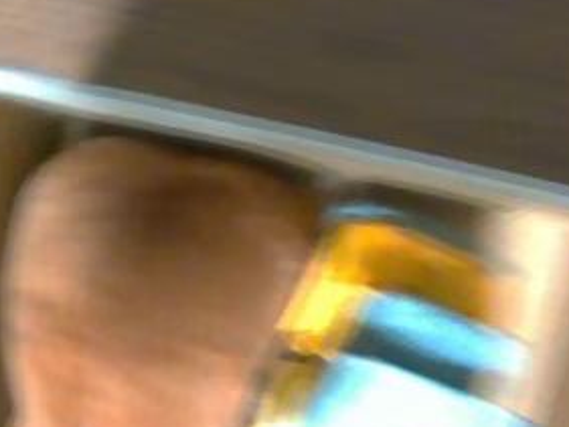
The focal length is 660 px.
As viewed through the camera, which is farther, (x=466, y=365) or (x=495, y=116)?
(x=495, y=116)

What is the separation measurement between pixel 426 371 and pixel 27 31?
17.6 centimetres

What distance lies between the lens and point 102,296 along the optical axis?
15.6cm

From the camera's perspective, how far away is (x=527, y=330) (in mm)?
247

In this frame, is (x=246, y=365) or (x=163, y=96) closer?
(x=246, y=365)

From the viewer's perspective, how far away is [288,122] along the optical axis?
0.783 ft

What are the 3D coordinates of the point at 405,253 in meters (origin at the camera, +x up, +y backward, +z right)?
(-0.012, -0.197, 0.035)

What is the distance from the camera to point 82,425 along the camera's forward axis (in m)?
0.156

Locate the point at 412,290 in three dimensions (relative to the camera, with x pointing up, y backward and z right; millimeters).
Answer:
(-22, -191, 35)

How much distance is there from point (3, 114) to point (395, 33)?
0.457 ft

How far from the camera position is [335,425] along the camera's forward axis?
16.4cm

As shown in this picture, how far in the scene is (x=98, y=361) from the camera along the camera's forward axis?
15.3 cm

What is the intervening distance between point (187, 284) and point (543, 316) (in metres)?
0.146

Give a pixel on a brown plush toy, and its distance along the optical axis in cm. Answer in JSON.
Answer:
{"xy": [148, 340], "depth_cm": 15.4}

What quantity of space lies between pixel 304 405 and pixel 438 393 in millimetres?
33

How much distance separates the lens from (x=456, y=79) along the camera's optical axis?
242 millimetres

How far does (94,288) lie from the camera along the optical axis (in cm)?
15.6

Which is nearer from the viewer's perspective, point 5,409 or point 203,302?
point 203,302
